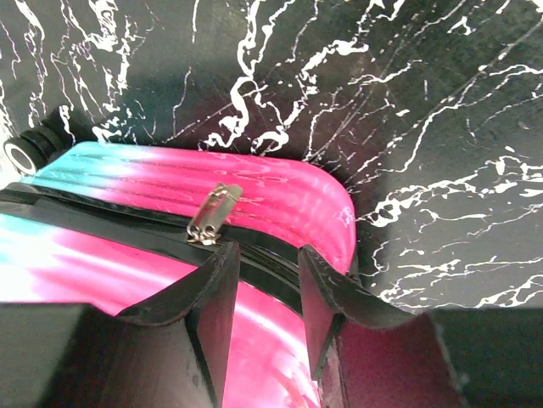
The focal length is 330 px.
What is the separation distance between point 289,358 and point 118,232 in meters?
0.16

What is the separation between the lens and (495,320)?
0.03 meters

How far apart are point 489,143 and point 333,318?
222 millimetres

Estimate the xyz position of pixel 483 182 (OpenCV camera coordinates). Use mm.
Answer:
(165, -19, 256)

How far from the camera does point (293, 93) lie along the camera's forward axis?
264mm

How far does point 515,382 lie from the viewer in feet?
0.10

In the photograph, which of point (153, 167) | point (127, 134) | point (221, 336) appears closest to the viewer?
point (221, 336)

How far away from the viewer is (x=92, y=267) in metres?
0.24

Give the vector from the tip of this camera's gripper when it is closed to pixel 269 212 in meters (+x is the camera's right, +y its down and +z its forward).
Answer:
(-0.001, -0.015, 0.107)

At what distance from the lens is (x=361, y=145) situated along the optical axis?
0.28 m

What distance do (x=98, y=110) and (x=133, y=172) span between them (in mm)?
108

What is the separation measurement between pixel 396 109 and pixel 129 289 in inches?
9.00

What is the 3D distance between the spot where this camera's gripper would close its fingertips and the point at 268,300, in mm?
74

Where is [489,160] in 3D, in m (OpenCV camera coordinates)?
(0.160, -0.035, 0.241)

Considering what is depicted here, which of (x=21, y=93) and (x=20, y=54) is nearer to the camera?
(x=20, y=54)

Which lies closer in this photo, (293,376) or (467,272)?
(293,376)

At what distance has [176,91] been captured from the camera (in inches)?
12.20

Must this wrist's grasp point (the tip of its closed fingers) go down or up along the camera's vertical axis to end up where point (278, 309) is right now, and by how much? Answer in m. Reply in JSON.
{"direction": "down", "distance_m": 0.046}

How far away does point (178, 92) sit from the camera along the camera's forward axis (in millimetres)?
309

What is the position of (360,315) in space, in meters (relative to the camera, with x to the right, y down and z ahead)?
(0.018, 0.023, 0.069)

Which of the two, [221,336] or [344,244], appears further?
[344,244]

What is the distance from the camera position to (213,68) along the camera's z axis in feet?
0.90

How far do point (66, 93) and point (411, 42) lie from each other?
1.199 ft

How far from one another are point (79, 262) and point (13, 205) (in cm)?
13.6

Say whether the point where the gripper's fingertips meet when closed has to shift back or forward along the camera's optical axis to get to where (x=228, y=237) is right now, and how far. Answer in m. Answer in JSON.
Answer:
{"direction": "forward", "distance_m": 0.086}

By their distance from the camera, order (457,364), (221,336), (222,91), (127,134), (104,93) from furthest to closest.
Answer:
(127,134)
(104,93)
(222,91)
(221,336)
(457,364)

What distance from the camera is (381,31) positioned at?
0.682ft
